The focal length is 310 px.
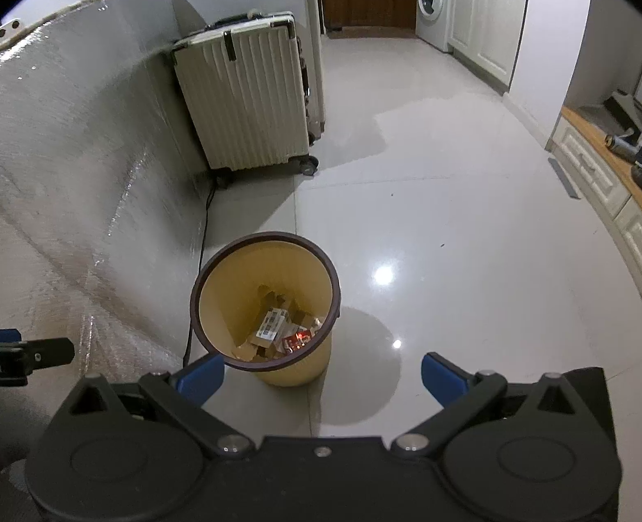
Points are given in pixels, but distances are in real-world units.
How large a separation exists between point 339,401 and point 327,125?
1.052m

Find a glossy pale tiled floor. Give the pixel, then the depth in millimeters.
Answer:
(442, 208), 893 millimeters

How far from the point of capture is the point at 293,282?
24.02 inches

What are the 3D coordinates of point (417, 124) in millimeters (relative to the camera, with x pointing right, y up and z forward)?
(411, 590, 1177)

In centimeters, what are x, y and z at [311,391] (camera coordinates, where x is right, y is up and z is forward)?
(-2.1, -28.4, 62.6)

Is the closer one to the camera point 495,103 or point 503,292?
point 503,292

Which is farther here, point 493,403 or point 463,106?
point 463,106

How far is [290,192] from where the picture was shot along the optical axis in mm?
978

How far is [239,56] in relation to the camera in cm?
65.6

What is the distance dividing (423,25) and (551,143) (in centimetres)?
174.6

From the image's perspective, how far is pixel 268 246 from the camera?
1.804ft

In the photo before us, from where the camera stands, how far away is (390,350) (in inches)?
26.11

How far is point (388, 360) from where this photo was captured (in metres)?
0.651

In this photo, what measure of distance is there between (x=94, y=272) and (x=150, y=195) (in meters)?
0.257

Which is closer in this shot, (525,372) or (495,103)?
(525,372)

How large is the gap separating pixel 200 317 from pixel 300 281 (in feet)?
0.686

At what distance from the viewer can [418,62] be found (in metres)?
1.665

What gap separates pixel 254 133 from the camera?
87.2cm
